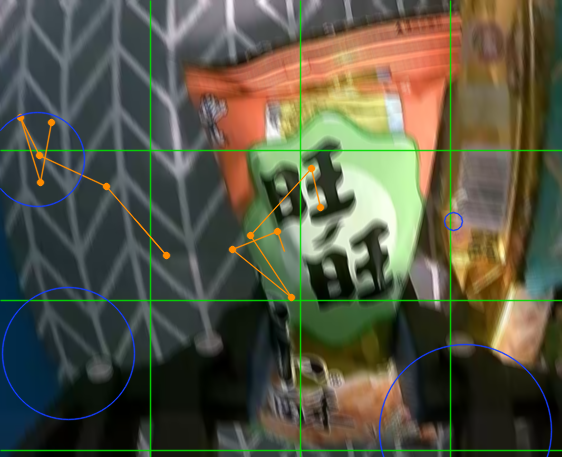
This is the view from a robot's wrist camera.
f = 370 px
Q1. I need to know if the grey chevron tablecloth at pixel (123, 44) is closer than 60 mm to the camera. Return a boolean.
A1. False

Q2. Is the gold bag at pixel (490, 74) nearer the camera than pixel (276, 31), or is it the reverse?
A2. Comparing how far the gold bag at pixel (490, 74) and pixel (276, 31) are from the camera, the nearer is the gold bag at pixel (490, 74).

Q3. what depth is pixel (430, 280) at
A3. Seen from the camera, pixel (430, 280) lies at a depth of 165 mm.

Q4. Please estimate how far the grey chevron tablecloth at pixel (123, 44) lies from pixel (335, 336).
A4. The distance separating the grey chevron tablecloth at pixel (123, 44) and pixel (335, 336) is roughly 144 mm.

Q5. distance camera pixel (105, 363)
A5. Looking through the camera, pixel (105, 363) is about 78 mm away.

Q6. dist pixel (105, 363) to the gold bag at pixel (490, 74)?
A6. The distance from pixel (105, 363) to the gold bag at pixel (490, 74) is 159 mm.

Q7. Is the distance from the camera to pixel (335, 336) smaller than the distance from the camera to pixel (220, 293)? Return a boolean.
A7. True

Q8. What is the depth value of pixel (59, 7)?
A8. In this image, the depth of pixel (59, 7) is roughly 132 mm.

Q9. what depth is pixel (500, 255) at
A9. The z-distance from the camera to pixel (500, 255) is 123 mm.

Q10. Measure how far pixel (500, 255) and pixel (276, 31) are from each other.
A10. The segment joining pixel (500, 255) and pixel (276, 31) has a length of 132 mm.

